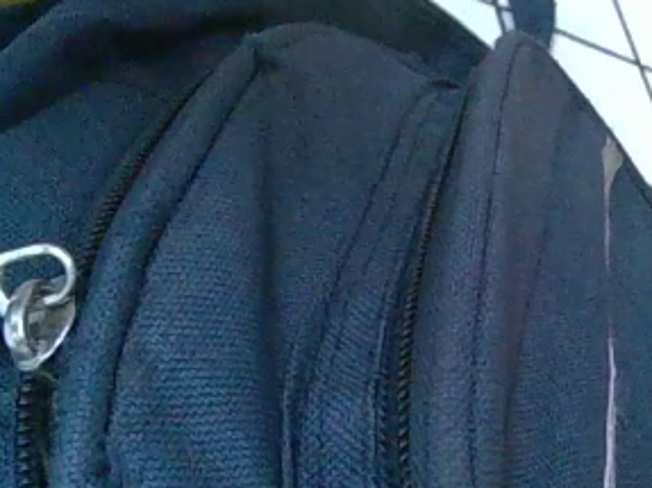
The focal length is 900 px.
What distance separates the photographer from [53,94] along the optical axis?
15.8cm

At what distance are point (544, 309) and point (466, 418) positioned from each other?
0.130 ft

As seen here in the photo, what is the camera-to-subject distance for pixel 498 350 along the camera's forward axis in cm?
11.8

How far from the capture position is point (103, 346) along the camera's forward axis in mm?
111

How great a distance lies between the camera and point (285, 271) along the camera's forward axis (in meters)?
0.13

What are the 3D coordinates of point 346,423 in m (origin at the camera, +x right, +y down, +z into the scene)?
(0.003, 0.022, 0.111)

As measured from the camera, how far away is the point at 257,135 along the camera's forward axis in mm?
147

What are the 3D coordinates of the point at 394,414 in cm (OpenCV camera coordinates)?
(0.9, 2.1, 11.0)

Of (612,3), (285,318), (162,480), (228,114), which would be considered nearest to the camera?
(162,480)

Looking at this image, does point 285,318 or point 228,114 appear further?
point 228,114

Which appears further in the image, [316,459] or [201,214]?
[201,214]

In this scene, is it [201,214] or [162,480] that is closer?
[162,480]

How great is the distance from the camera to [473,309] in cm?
11.9

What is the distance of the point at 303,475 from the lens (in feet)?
0.35

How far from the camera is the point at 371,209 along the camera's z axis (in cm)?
14.2

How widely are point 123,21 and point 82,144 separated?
1.36 inches

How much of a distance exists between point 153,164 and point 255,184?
0.01 metres

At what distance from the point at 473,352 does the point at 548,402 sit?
0.02 metres

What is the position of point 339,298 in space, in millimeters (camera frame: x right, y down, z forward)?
(2, 8, 127)

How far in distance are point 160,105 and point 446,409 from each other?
0.08m

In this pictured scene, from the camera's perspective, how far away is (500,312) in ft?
0.40

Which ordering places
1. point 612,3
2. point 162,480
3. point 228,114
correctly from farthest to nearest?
point 612,3 > point 228,114 > point 162,480
